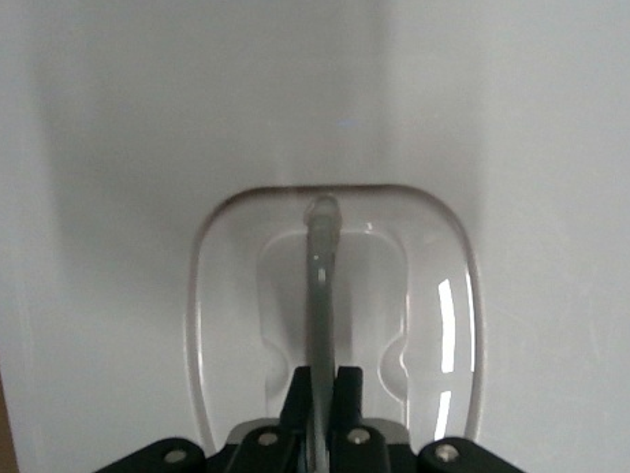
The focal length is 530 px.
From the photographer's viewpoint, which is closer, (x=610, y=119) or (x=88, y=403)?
(x=610, y=119)

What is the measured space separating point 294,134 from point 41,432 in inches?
6.14

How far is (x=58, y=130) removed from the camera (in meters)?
0.191

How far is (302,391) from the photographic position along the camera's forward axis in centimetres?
14.7

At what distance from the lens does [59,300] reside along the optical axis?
0.206 meters

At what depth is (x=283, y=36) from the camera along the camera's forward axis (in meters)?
0.177

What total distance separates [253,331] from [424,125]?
3.89 inches

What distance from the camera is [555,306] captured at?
195 mm

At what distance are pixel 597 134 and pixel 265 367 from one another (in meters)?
0.148

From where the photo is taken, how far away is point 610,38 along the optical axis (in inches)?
6.61

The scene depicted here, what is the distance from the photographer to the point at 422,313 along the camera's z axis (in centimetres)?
19.7

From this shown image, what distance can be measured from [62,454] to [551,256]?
0.208 m

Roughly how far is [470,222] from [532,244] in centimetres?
2.4

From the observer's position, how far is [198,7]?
0.177 metres

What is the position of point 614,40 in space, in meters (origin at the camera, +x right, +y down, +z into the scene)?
(0.101, -0.066, 0.168)

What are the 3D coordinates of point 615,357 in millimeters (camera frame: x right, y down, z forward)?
(118, 48, 198)

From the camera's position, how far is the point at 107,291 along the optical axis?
205 millimetres

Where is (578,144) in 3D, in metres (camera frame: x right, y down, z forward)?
(0.093, -0.033, 0.178)

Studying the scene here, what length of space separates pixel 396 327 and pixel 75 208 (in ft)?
0.408
